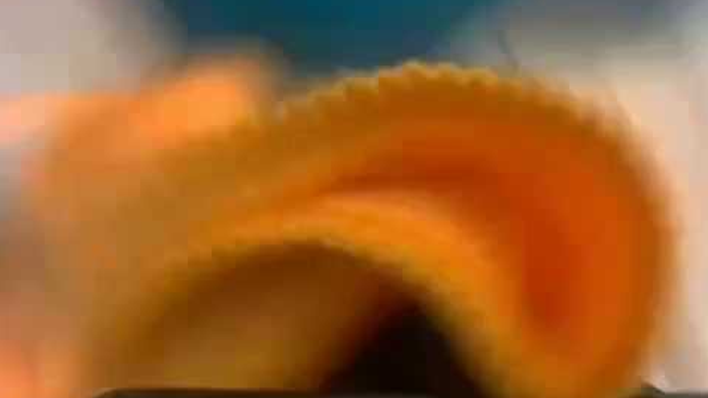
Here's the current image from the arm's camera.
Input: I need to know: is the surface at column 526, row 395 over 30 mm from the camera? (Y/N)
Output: Y.
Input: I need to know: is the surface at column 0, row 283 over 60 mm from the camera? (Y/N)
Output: Y.
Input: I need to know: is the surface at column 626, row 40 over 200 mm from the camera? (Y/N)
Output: Y.
